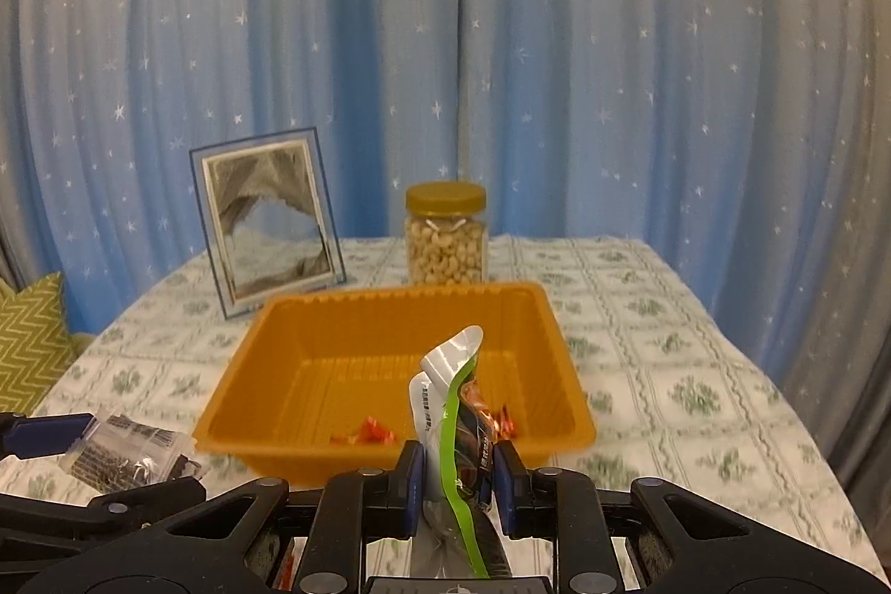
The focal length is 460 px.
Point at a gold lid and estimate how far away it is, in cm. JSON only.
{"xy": [446, 198], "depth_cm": 48.4}
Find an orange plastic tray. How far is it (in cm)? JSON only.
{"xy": [310, 345], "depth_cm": 45.0}
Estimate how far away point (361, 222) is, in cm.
84.6
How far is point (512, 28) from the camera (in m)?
0.642
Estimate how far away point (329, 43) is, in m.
0.659
